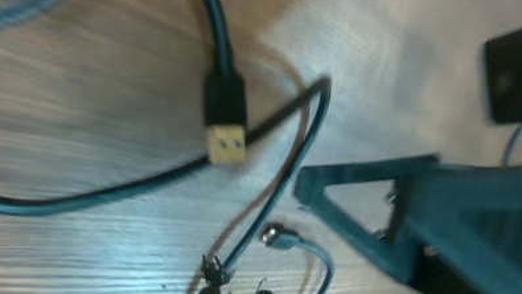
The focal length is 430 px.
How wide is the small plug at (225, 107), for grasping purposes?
1.9 cm
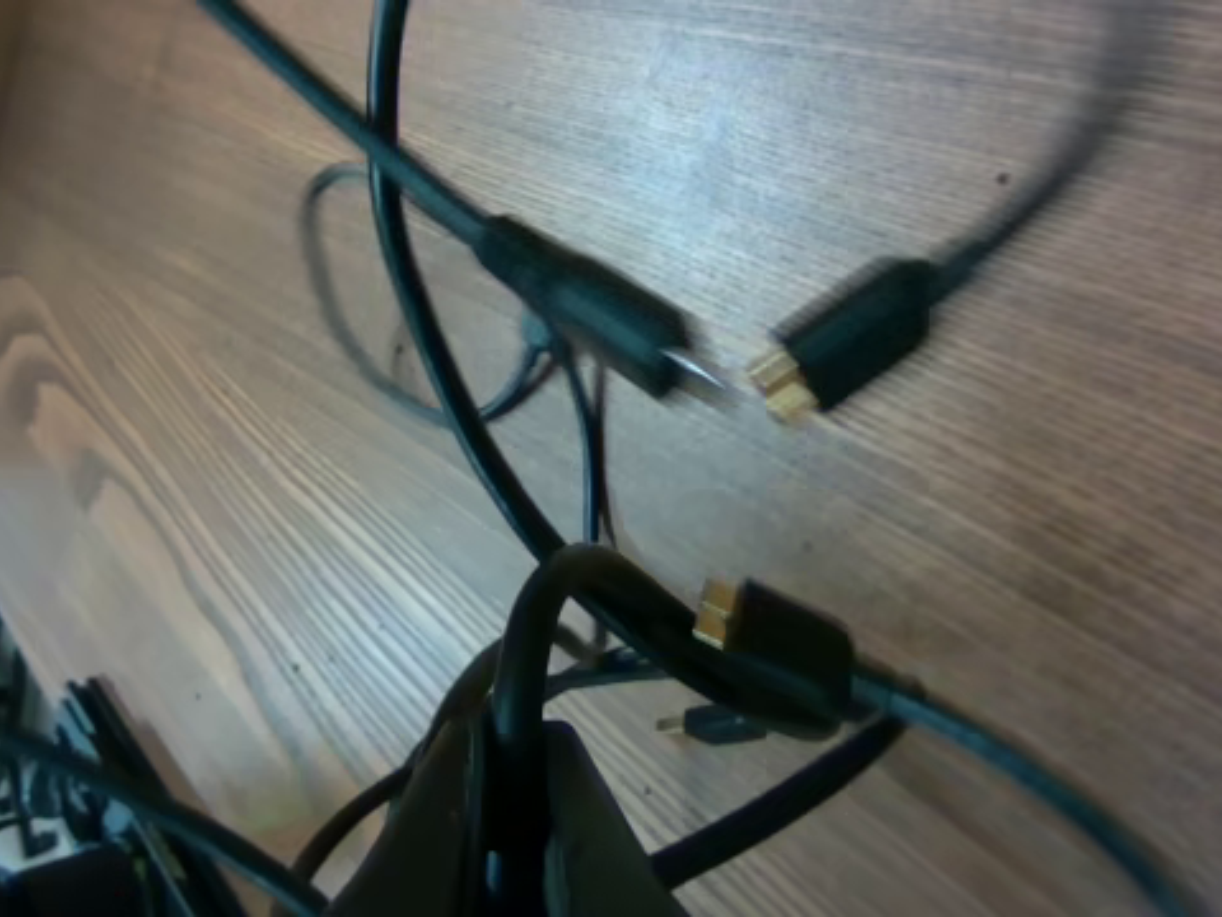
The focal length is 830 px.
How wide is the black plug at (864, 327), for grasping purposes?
2.8 cm
